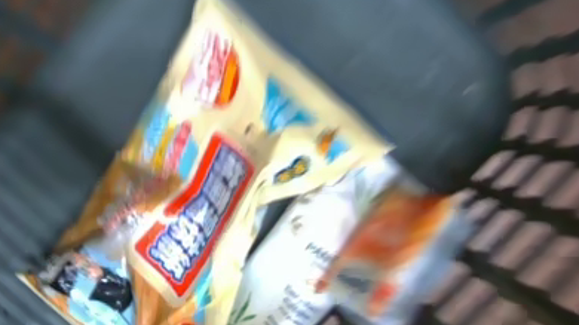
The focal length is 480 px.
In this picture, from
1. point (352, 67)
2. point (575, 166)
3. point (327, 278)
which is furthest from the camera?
point (352, 67)

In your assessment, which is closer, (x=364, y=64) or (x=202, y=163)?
(x=202, y=163)

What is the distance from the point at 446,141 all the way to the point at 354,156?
6.5 cm

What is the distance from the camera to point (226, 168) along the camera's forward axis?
285 mm

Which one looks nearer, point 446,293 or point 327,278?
point 446,293

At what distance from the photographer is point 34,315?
30.5 centimetres

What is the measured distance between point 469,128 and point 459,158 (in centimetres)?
1.9

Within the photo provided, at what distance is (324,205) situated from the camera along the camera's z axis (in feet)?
0.959

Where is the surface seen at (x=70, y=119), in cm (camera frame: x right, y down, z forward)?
(-13.8, -2.7, 29.9)

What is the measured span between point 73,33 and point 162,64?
54 mm

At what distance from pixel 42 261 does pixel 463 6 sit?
0.303m

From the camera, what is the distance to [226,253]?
279 millimetres

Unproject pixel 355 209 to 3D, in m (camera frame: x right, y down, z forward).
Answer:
(0.040, 0.030, 0.298)

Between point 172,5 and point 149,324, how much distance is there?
194 millimetres

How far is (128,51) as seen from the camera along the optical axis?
11.82 inches

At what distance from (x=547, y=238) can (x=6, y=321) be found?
12.57 inches

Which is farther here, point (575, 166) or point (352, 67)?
point (352, 67)

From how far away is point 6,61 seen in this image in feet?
0.820

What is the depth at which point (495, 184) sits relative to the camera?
0.267m

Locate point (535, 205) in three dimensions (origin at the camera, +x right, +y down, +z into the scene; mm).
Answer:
(114, 20, 229)

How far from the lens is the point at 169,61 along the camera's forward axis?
0.302 m

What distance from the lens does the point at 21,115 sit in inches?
11.51

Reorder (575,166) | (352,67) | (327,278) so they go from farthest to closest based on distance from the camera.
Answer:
(352,67) > (327,278) > (575,166)
